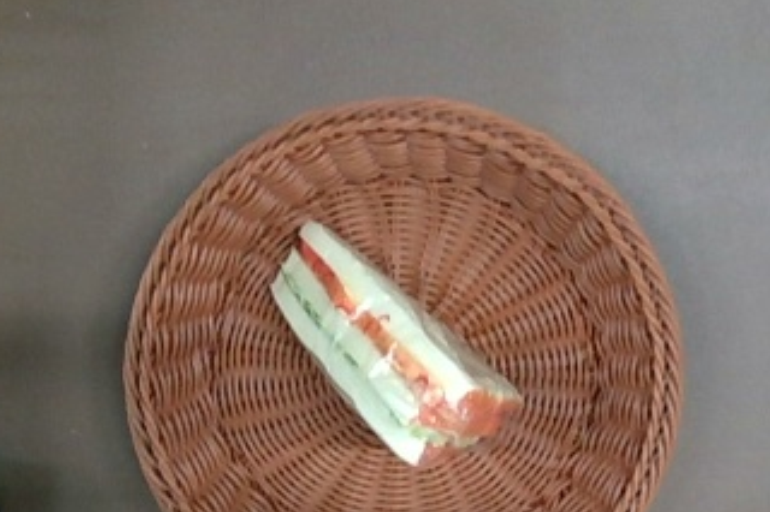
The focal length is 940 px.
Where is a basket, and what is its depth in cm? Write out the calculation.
Location: (477, 212)
Endpoints: (123, 372), (679, 372)
Apparent span = 679 - 123 = 556 px
True span: about 29.3 cm
Distance from the camera = focal length * true span / apparent span = 940 * 29.3 / 556 = 49.5 cm
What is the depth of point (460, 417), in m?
0.417
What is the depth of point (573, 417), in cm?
53.5
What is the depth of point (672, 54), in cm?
51.7
